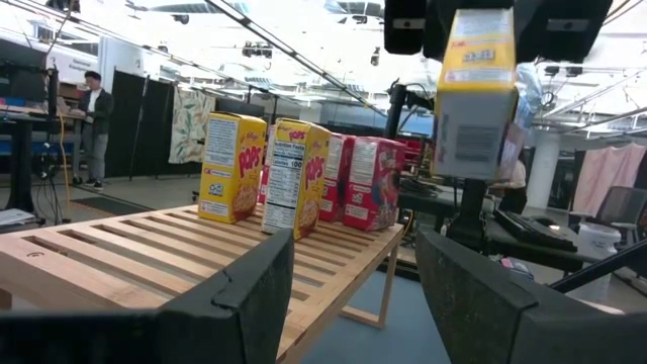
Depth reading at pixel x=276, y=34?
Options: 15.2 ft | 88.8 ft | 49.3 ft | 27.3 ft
15.2 ft
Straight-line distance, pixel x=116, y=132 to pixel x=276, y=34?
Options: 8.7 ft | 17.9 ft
8.7 ft
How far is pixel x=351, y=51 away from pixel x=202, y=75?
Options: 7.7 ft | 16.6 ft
7.7 ft
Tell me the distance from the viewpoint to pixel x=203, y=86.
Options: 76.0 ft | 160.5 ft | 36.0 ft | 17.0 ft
17.0 ft
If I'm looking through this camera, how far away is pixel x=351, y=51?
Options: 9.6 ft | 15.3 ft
15.3 ft
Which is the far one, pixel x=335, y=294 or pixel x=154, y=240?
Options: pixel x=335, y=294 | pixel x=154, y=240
pixel x=154, y=240
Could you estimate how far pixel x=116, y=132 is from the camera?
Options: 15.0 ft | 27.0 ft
15.0 ft
